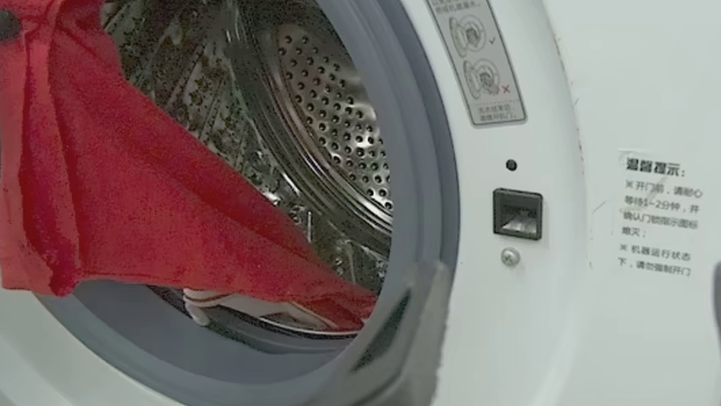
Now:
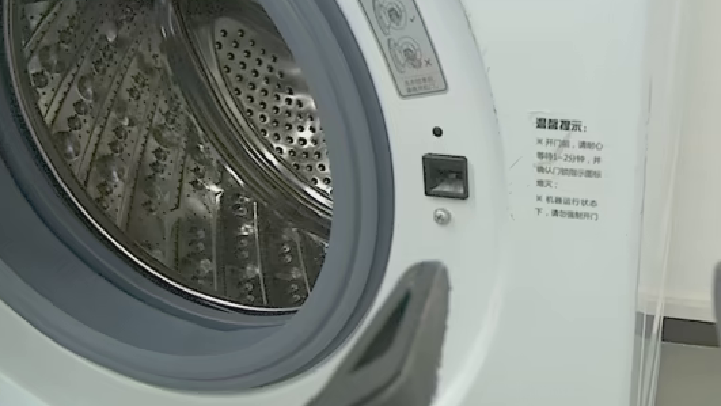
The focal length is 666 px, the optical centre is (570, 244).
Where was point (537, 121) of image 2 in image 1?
[627, 162]
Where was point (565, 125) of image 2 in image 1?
[660, 168]
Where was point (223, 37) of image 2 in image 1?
[287, 43]
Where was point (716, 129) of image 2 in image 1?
out of view
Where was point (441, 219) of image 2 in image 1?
[510, 260]
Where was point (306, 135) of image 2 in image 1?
[364, 145]
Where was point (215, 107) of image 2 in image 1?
[276, 114]
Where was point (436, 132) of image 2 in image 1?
[510, 165]
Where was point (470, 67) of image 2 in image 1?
[554, 97]
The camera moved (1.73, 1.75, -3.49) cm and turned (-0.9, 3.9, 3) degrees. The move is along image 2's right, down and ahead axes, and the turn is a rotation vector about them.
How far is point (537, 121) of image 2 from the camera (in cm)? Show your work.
Match in image 1: (627, 162)
Lens distortion: small
Without the rotation = (627, 162) rotated by (0.9, -3.9, -3) degrees = (577, 150)
Disparity in x = 577 - 537 = 40 px
Pixels from centre = 577 - 570 = 7 px
Depth = (focal length * move right - pixels from centre * move ahead) / disparity = (666 * 1.73 - 7 * (-3.49)) / 40 = (1152.18 - (-24.43)) / 40 = 1176.61 / 40 = 29.4 cm
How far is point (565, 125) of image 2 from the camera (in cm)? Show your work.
Match in image 1: (660, 168)
Lens distortion: small
Without the rotation = (660, 168) rotated by (0.9, -3.9, -3) degrees = (610, 155)
Disparity in x = 610 - 565 = 45 px
Pixels from centre = 610 - 570 = 40 px
Depth = (focal length * move right - pixels from centre * move ahead) / disparity = (666 * 1.73 - 40 * (-3.49)) / 45 = (1152.18 - (-139.6)) / 45 = 1291.78 / 45 = 28.7 cm
